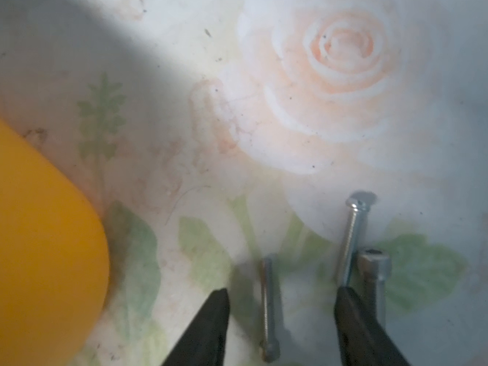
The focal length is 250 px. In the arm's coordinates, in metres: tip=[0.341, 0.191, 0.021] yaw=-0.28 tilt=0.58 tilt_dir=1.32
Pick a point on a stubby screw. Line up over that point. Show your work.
Stubby screw: at (268, 344)
Going straight down, the gripper lands at: (277, 290)
Offset right in the picture: about -0.004 m
Offset up in the picture: about -0.019 m
Picture right, in the arm's axes = (cos(yaw), sin(yaw)) = (cos(-0.28), sin(-0.28)) = (0.961, -0.276)
Picture up, in the arm's axes = (-sin(yaw), cos(yaw)) = (0.276, 0.961)
Move = offset right * picture right + offset up * picture up = -0.004 * (0.961, -0.276) + (-0.019) * (0.276, 0.961) = (-0.009, -0.017) m
New position = tip + move = (0.341, 0.191) + (-0.009, -0.017) = (0.332, 0.174) m
Distance to move = sqrt((-0.009)^2 + (-0.017)^2) = 0.019 m
Lined up before moving (within 0.02 m)? 0.019 < 0.02, so yes
